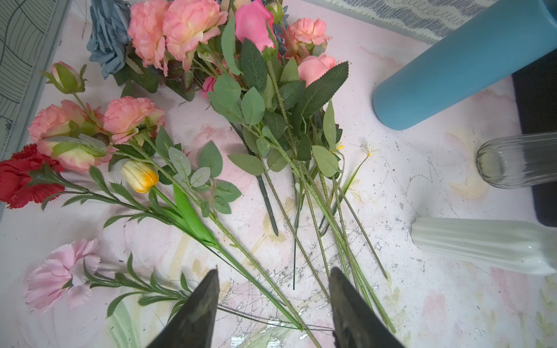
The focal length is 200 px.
[request] camera frame: the location of the pale pink carnation at (59, 273) relative to the yellow bud at (140, 174), as left/right, up/down, forward/back distances?
A) 2.3 inches right; 3.8 inches down; 1.6 inches back B) 2.3 inches left; 3.8 inches down; 1.6 inches back C) 2.3 inches right; 3.8 inches up; 1.6 inches back D) 2.3 inches left; 3.8 inches up; 1.6 inches back
[reply] B)
[request] Given a 1 inch finger opening, is the yellow bud too wide?
A) No B) Yes
[reply] B)
